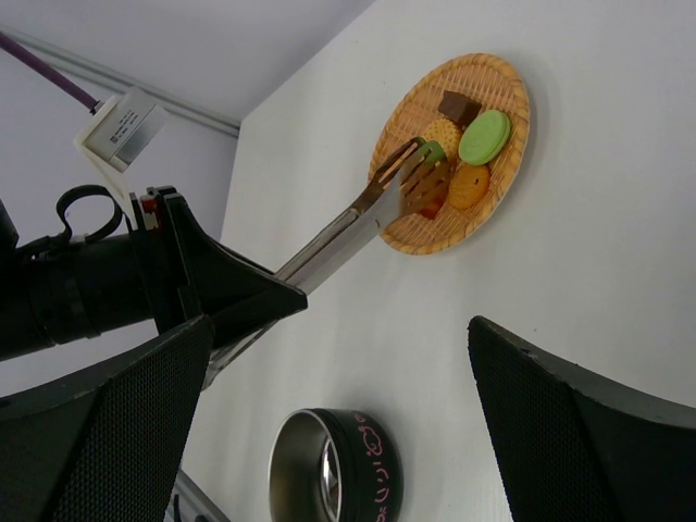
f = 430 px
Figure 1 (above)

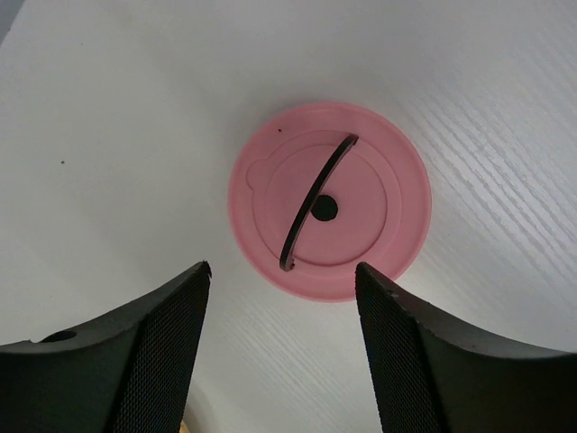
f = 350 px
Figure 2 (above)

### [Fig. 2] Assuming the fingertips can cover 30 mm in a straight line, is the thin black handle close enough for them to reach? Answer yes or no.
no

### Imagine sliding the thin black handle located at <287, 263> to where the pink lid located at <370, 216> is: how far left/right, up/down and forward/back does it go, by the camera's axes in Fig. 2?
right 51 mm, up 28 mm, forward 9 mm

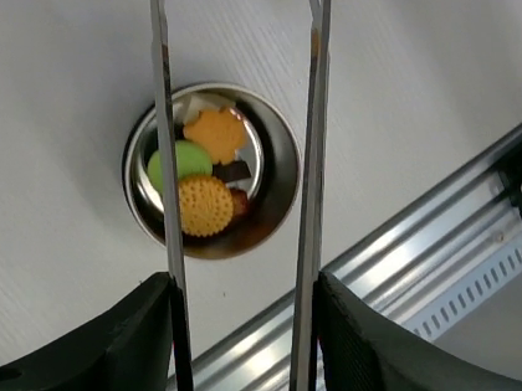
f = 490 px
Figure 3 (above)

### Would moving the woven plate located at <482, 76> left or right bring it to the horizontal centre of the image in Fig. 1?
left

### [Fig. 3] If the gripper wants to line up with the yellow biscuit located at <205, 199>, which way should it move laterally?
left

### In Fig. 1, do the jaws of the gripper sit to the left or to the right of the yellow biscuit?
left

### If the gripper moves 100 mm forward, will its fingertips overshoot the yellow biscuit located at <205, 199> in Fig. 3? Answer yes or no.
no

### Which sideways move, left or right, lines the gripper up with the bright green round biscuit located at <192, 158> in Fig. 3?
left

